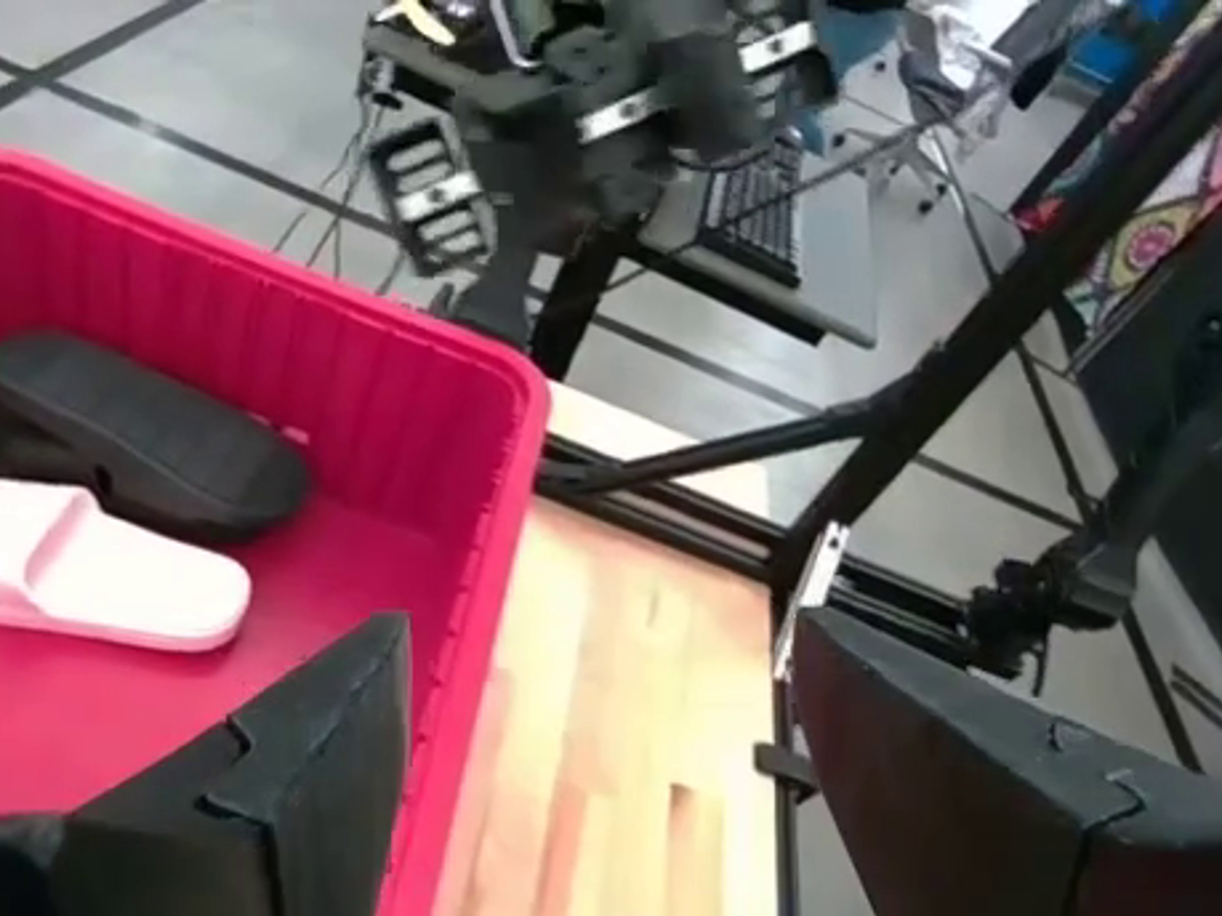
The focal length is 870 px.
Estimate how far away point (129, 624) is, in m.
0.58
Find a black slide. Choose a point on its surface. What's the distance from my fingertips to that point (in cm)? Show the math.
Where the fingertips would meet: at (605, 639), depth ≈ 11.0 cm
Black slide: at (89, 422), depth ≈ 59.6 cm
Ahead = object depth − fingertip depth = 59.6 − 11.0 = 48.6 cm
Right of the fingertips ≈ -31.3 cm
Down from the fingertips ≈ -6.5 cm
Total distance = √(ahead² + right² + down²) = √(48.6² + (-31.3)² + (-6.5)²) = 58.2 cm
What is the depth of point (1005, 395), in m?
3.33
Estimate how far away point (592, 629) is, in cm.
75.2
